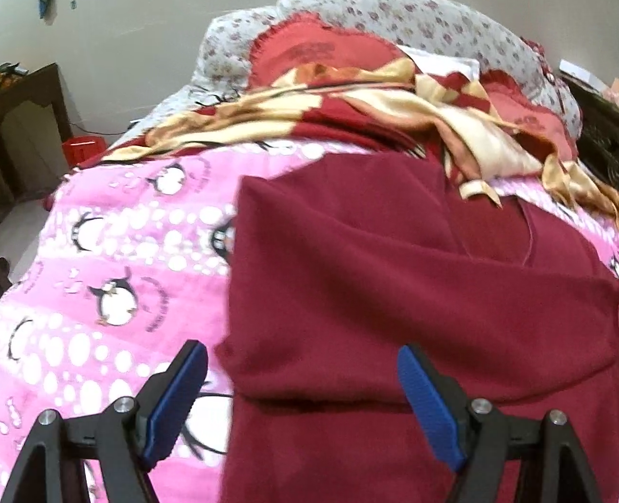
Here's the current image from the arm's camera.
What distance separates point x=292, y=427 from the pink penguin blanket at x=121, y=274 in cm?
18.0 cm

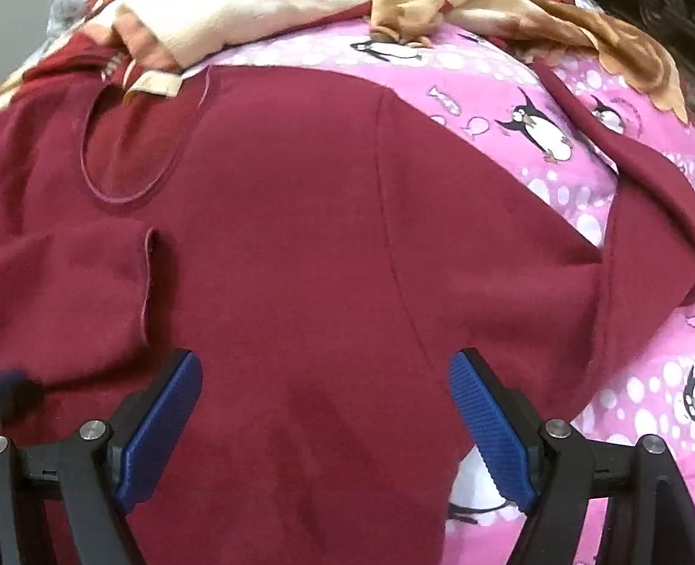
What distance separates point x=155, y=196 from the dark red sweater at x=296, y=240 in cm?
8.6 cm

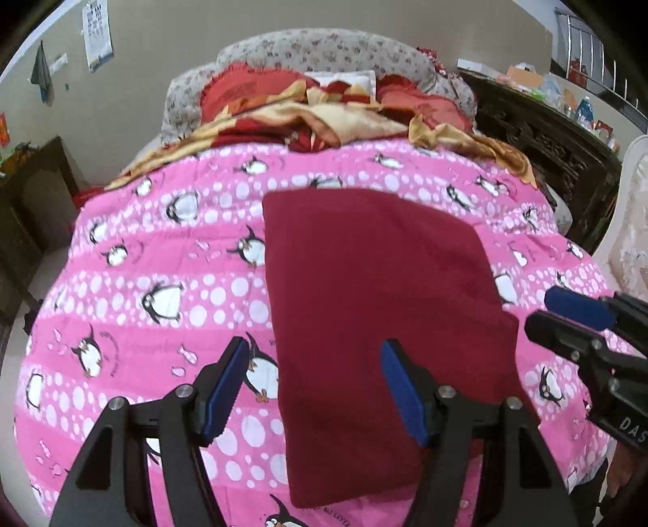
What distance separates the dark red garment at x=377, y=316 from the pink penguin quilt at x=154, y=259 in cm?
25.9 cm

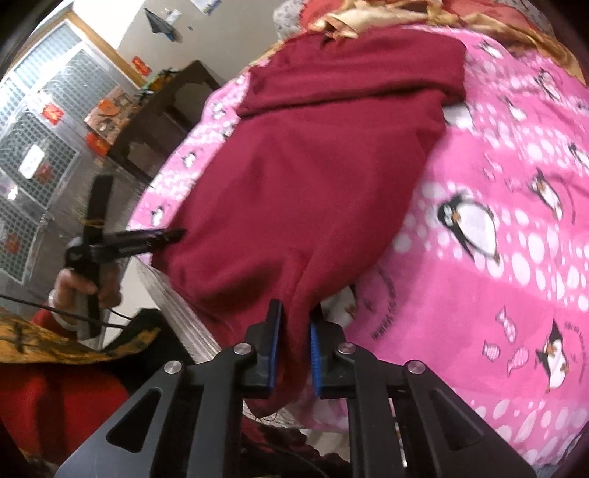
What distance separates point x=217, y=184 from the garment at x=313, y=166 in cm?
14.5 cm

